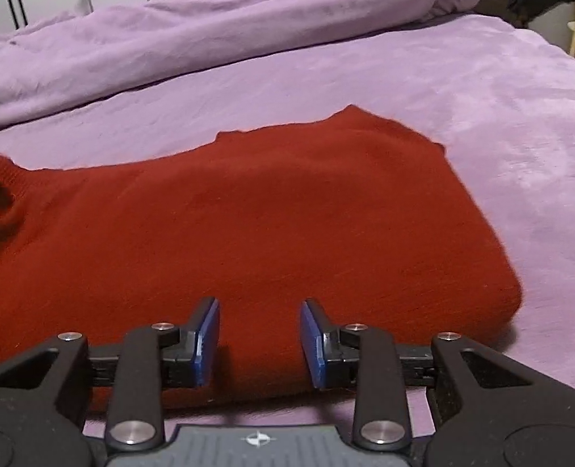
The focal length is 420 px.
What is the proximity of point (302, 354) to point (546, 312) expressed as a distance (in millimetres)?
129

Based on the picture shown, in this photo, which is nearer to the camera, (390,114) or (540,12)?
(390,114)

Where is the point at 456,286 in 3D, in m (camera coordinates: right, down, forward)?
(0.066, 0.021, 0.156)

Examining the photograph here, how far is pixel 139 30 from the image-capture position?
732 mm

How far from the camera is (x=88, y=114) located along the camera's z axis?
1.901 feet

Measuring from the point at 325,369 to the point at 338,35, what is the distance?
2.243ft

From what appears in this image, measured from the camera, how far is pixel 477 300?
150mm

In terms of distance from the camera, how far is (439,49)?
54.0 cm

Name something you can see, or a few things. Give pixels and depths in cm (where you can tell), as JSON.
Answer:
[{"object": "purple bed sheet", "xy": [565, 165], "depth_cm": 27.4}, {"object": "dark red knitted sweater", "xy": [253, 222]}]

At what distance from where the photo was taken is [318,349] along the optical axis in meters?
0.098

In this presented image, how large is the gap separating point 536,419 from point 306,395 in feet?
0.345

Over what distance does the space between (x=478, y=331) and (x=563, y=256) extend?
10.7 centimetres

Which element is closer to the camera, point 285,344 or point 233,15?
point 285,344

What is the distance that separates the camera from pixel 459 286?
15.6 centimetres

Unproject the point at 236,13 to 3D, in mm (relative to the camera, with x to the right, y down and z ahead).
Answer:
(-79, -361, 630)

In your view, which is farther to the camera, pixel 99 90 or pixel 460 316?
pixel 99 90

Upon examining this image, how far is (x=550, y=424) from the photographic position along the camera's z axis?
0.182 ft

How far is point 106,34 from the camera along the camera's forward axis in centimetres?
74.0
